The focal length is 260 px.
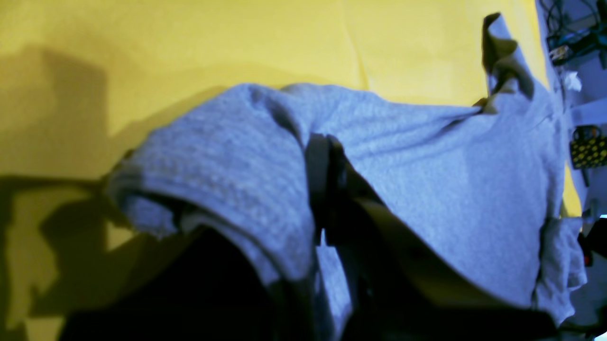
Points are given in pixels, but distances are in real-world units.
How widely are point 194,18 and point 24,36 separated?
6.1cm

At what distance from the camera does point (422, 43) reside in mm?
237

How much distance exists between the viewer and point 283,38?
14.5 cm

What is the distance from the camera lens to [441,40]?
0.843ft

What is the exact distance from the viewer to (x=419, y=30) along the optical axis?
0.236 m

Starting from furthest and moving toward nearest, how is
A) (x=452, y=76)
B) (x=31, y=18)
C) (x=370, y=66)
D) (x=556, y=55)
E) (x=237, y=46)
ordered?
(x=556, y=55) > (x=452, y=76) > (x=370, y=66) > (x=237, y=46) > (x=31, y=18)

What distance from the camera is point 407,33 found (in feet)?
0.737

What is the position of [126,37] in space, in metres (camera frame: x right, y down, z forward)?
(-0.074, -0.056, 0.105)

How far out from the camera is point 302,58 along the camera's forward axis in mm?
151

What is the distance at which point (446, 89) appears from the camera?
255 mm

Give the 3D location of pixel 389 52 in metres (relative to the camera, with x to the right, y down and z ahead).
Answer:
(0.066, -0.098, 0.208)

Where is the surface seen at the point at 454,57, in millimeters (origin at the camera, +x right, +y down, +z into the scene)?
(154, -124, 271)

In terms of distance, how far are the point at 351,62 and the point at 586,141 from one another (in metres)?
0.977

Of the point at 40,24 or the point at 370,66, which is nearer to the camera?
the point at 40,24

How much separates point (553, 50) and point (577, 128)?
257 millimetres

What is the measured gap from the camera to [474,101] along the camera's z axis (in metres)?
0.282

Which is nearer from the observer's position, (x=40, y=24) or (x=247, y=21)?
(x=40, y=24)

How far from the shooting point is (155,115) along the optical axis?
10.7 centimetres

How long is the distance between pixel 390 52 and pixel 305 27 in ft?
0.290

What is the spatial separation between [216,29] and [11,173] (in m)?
0.097

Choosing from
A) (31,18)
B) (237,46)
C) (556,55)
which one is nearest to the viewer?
(31,18)

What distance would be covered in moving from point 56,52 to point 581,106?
1311 mm

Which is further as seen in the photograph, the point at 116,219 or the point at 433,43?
the point at 433,43
